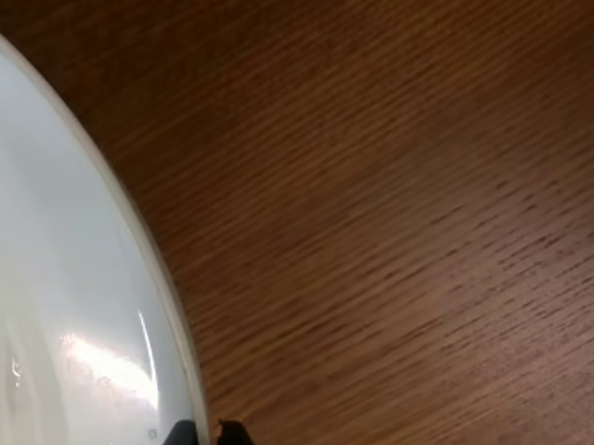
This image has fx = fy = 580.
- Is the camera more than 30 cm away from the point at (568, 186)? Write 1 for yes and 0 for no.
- 0
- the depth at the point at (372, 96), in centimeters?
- 16.2 cm
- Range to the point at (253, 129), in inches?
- 6.1 in
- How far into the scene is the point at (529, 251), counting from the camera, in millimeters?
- 185 mm
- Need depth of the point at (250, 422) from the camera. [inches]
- 6.9 in
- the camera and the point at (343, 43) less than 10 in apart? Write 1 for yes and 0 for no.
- 1
